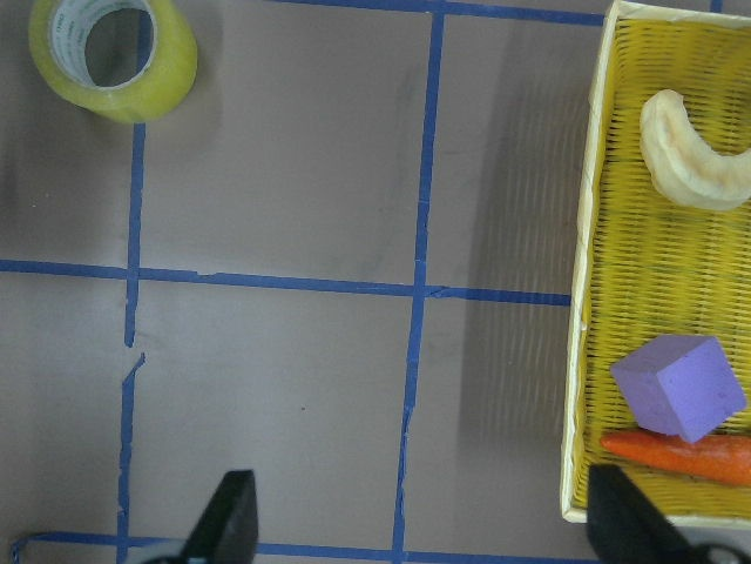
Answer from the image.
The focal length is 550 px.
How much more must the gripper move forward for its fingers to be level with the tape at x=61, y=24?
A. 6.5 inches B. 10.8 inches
B. 10.8 inches
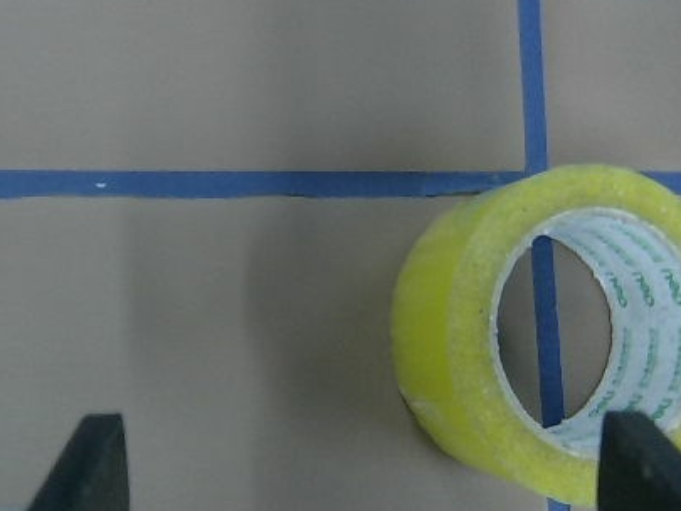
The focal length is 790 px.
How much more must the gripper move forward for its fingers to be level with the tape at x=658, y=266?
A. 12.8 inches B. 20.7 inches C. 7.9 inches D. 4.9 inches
D. 4.9 inches
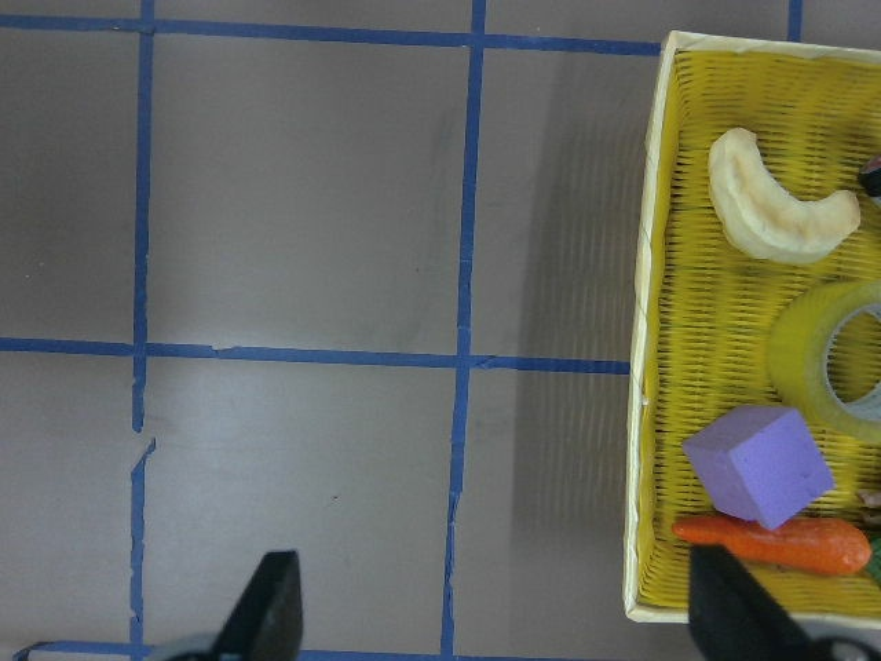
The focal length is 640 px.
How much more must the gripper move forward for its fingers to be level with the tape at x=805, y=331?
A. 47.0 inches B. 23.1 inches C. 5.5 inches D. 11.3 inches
D. 11.3 inches
